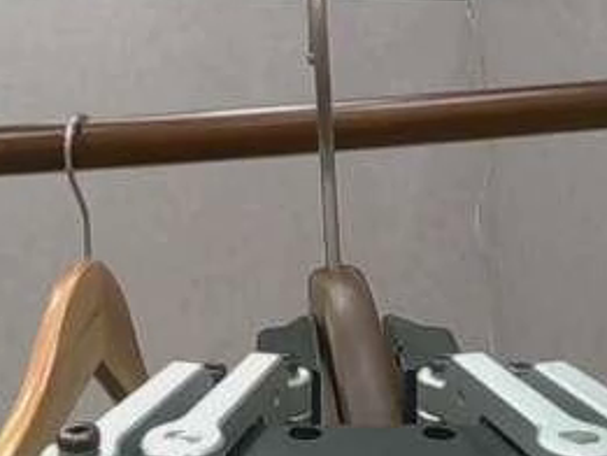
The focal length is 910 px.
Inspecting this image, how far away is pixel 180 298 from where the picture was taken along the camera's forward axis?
7.044 feet

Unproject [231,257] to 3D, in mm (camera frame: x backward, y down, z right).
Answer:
(-2203, 65, -171)

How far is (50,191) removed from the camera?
201.7 centimetres

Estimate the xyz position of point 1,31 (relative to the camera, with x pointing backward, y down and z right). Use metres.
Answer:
(-2.141, -0.472, -0.722)

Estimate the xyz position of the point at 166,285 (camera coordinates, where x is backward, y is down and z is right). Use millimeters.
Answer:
(-2136, 128, -316)

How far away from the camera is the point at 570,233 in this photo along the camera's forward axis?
2099 millimetres

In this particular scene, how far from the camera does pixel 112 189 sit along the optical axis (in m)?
2.109

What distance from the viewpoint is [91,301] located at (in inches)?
16.42

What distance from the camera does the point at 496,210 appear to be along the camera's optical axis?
7.764ft

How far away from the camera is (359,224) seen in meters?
2.310

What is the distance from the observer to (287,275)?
7.329 ft

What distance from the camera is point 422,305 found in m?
2.324

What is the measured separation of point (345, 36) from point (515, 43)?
0.425m
